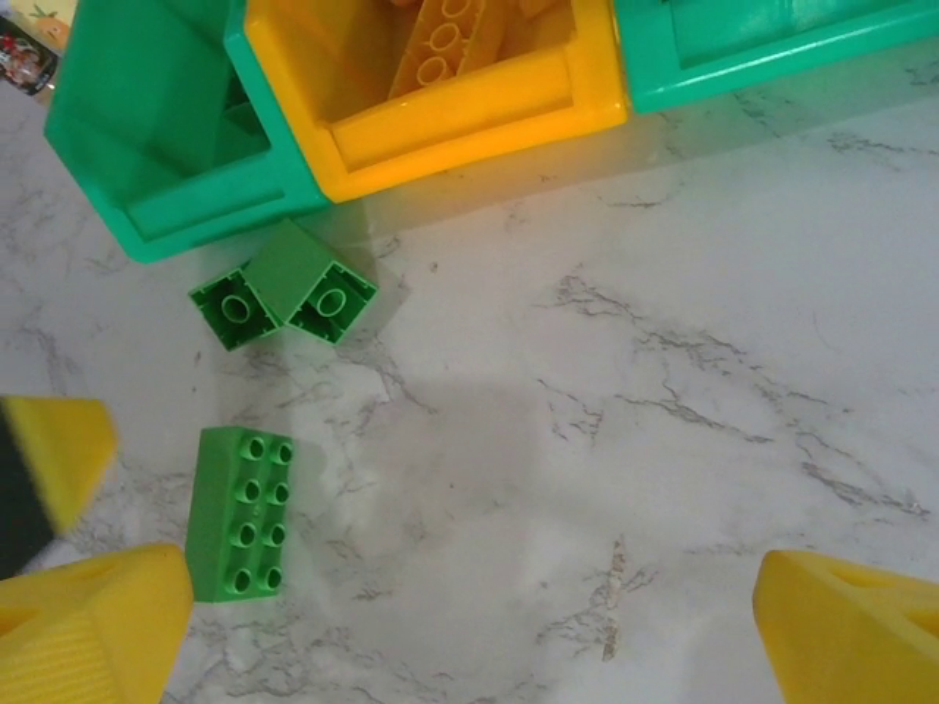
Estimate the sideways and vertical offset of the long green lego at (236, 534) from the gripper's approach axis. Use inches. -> To line the gripper up with the long green lego at (236, 534) in its own frame, it should move 3.4 in left and 2.9 in down.
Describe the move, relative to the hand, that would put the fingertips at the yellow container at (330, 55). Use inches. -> The yellow container at (330, 55) is 2.3 in left, 3.4 in up and 7.5 in forward.
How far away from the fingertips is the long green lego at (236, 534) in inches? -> I'd put it at 5.8 in.
